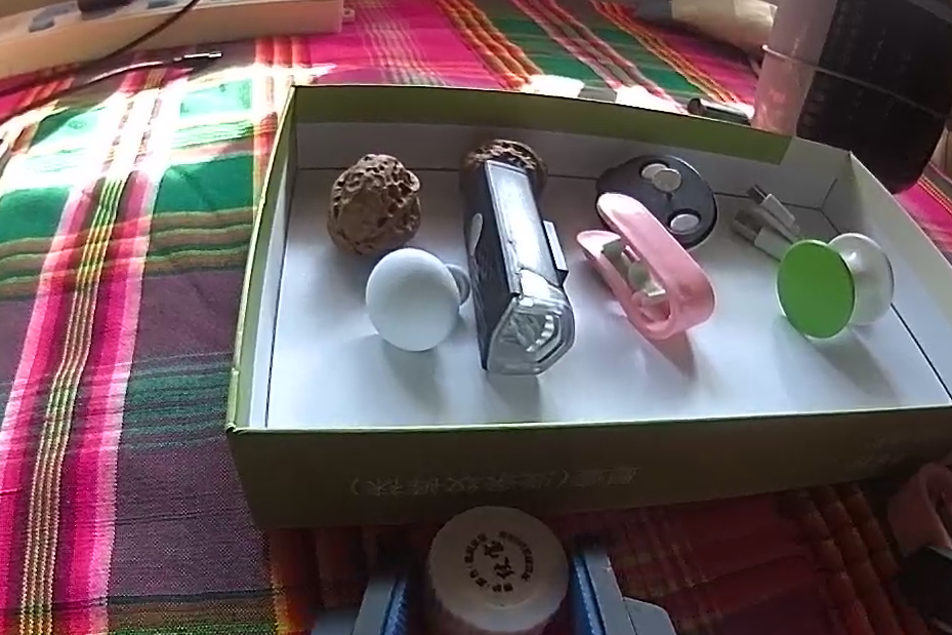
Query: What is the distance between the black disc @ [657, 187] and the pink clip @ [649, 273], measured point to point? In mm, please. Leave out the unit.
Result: 45
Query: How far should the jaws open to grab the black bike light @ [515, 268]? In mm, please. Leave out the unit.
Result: 25
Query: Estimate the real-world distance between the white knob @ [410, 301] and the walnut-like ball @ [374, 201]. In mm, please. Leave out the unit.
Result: 36
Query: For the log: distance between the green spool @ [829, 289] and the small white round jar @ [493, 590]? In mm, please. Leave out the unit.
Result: 151
